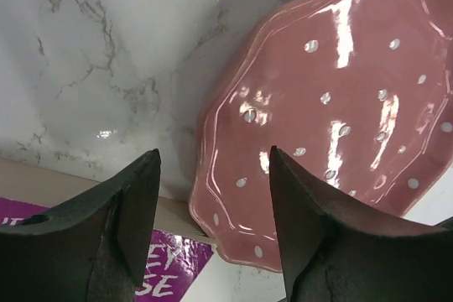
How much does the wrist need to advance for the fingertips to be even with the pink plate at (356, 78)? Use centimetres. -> 5.2
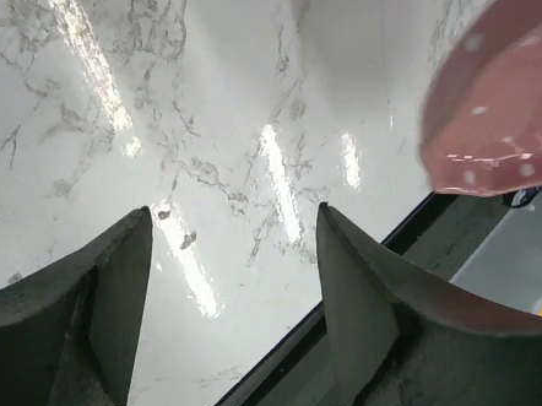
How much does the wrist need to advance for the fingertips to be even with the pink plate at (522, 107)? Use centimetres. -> 3.8
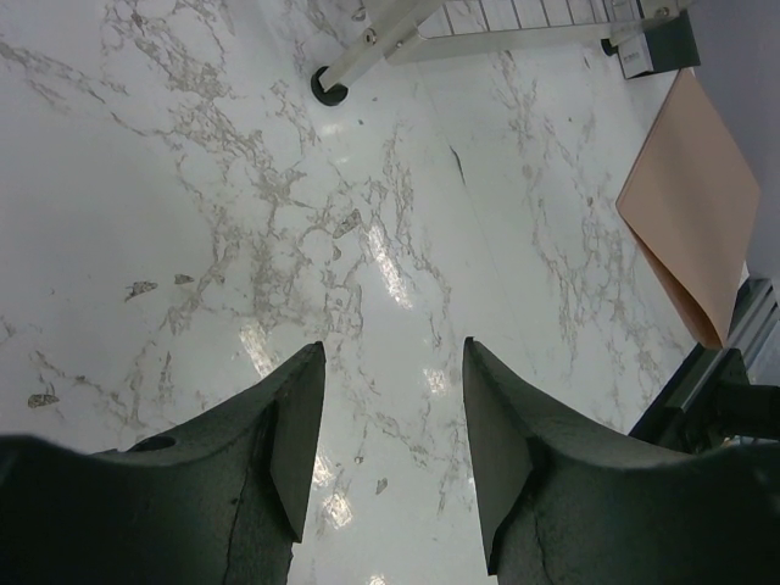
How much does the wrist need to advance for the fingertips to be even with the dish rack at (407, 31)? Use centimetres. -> 18.1
